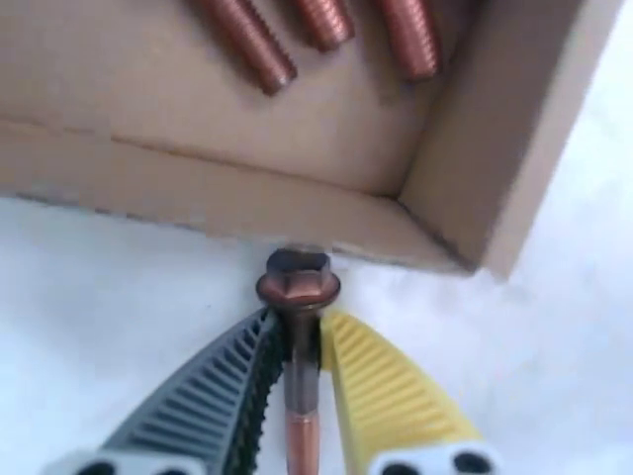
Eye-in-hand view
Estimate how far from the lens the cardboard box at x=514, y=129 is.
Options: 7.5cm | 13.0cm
7.5cm
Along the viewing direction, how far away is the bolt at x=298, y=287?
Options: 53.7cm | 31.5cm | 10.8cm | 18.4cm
10.8cm
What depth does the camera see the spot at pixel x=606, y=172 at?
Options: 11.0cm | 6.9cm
11.0cm
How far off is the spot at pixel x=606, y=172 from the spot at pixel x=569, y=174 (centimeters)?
0.9cm
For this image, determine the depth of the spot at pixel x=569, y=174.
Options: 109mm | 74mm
109mm
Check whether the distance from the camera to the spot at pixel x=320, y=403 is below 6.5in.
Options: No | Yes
Yes
